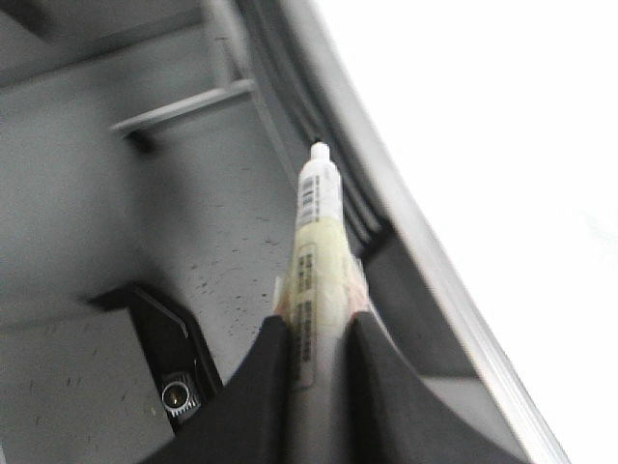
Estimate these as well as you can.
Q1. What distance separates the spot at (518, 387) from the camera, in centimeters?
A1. 27.0 cm

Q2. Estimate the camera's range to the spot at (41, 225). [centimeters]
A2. 112.9 cm

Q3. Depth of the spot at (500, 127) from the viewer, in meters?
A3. 0.258 m

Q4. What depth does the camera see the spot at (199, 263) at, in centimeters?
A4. 112.9 cm

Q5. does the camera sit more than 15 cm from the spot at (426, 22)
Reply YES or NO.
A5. YES

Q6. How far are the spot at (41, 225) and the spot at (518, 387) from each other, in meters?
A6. 1.150 m

